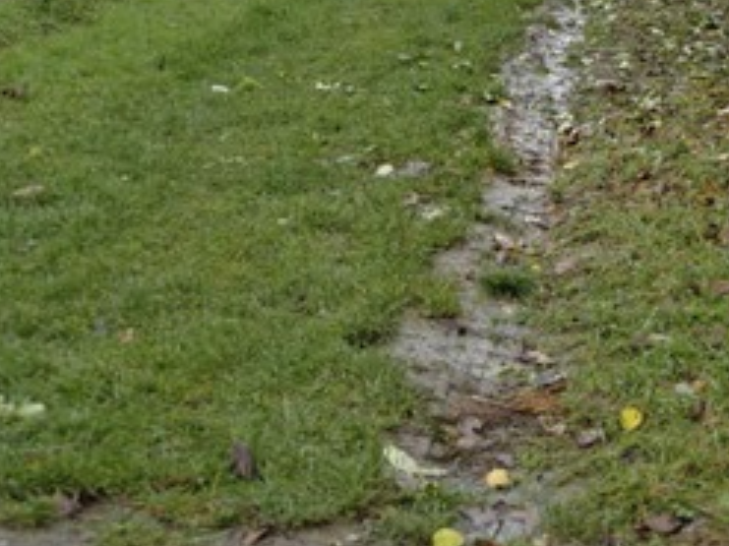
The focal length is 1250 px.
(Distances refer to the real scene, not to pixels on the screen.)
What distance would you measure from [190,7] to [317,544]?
8169 mm

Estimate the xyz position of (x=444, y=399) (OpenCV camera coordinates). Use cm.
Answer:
(28, 44, 440)

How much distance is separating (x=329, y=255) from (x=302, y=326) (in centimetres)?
75

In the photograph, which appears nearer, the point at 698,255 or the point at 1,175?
the point at 698,255

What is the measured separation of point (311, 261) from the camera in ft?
17.9

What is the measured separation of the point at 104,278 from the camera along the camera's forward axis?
5310mm

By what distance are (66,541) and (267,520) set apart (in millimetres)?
538

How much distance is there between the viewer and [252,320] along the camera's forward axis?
16.1ft

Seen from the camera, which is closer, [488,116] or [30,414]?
[30,414]

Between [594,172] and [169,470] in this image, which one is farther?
[594,172]

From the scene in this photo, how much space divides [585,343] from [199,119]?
3643 millimetres

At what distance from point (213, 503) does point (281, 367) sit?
0.86 metres

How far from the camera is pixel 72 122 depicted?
7543 millimetres

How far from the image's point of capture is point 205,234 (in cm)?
576

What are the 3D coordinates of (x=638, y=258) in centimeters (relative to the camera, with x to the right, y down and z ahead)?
(120, -6, 536)

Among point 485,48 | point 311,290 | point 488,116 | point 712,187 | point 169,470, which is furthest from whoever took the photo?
point 485,48

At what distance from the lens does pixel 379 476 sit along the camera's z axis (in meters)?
3.86

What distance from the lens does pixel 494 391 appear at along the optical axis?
4469 mm

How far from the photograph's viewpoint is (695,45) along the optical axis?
9.64 meters

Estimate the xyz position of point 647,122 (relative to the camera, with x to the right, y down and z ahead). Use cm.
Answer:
(175, -93, 753)

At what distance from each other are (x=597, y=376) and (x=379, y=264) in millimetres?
1317

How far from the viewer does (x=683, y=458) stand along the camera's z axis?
380cm

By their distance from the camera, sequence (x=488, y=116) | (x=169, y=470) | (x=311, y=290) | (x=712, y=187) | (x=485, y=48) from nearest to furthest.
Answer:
1. (x=169, y=470)
2. (x=311, y=290)
3. (x=712, y=187)
4. (x=488, y=116)
5. (x=485, y=48)
